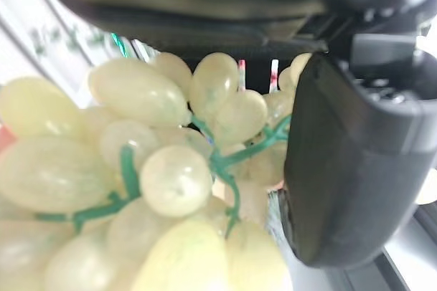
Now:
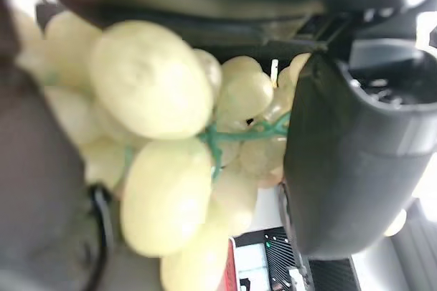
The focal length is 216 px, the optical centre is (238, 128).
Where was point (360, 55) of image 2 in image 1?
moved
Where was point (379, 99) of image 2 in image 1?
on the gripper
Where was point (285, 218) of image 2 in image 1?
on the gripper
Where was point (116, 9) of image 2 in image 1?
on the gripper
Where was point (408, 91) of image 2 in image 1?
on the gripper
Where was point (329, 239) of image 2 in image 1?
on the gripper
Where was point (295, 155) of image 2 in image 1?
on the gripper
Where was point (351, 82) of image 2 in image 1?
on the gripper
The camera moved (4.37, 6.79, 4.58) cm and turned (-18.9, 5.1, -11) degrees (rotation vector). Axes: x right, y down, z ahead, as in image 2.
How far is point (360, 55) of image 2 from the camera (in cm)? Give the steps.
In image 1: it moved, so can't triangulate
Estimated depth: about 5.0 cm
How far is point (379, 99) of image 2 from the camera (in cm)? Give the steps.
In image 1: it moves with the camera, so can't triangulate
Estimated depth: about 4.6 cm
